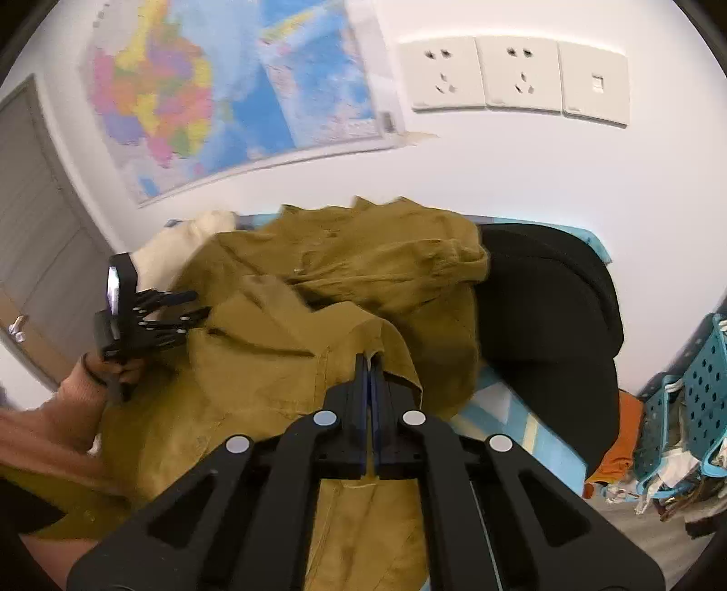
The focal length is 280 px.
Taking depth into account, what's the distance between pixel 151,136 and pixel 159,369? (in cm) 53.3 cm.
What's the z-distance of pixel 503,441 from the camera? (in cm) 6.2 cm.
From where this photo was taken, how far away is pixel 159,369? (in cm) 31.9 cm.
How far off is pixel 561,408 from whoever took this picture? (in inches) 6.7 in.
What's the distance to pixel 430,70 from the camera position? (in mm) 211 mm.
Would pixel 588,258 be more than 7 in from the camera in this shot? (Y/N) Y.
